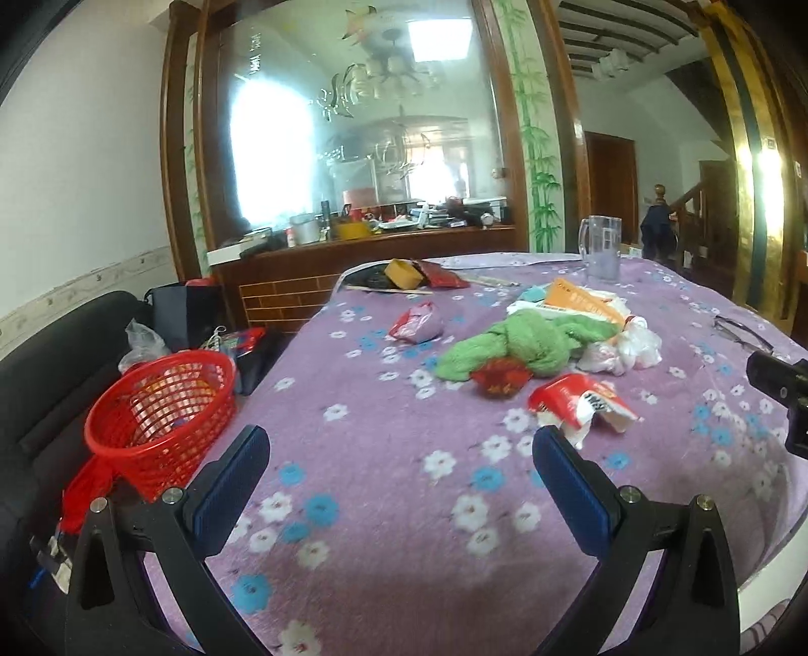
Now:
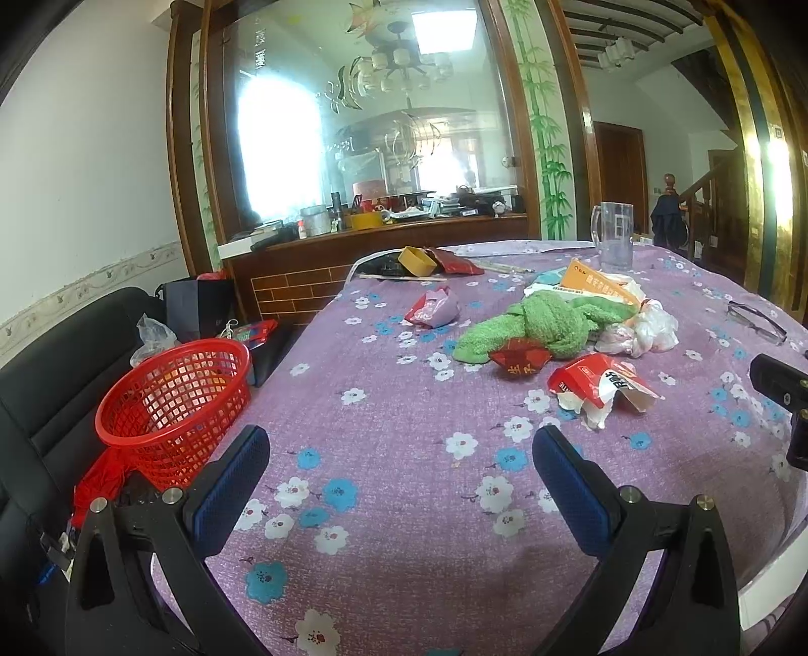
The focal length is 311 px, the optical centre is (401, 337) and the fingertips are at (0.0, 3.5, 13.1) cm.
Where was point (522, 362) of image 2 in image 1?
[502, 382]
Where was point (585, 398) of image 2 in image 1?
[563, 419]
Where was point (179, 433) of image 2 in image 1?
[166, 443]
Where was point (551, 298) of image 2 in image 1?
[533, 318]
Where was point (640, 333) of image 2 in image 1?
[622, 352]
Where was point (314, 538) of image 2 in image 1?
[296, 552]
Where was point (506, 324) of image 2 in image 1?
[487, 342]
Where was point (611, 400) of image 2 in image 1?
[588, 422]
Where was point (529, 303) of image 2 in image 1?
[511, 322]
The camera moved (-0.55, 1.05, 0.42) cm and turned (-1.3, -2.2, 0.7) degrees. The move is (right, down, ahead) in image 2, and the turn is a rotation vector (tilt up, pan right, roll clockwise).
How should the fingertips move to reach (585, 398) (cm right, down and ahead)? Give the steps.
Same point in image 1: (563, 419)
Lens distortion: too large to triangulate
Estimated depth ≈ 19.8 cm
Right of the camera ≈ 13.6 cm
Down from the camera ≈ 4.5 cm
Offset = (right, down, depth) - fingertips = (13.6, 4.5, 19.8) - (0.0, 3.5, 13.1) = (13.6, 1.0, 6.7) cm
Between the fingers? no
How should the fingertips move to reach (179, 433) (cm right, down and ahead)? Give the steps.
Same point in image 1: (166, 443)
Lens distortion: too large to triangulate
Estimated depth ≈ 19.6 cm
Right of the camera ≈ -18.1 cm
Down from the camera ≈ 7.8 cm
Offset = (right, down, depth) - fingertips = (-18.1, 7.8, 19.6) - (0.0, 3.5, 13.1) = (-18.1, 4.3, 6.5) cm
Between the fingers? no
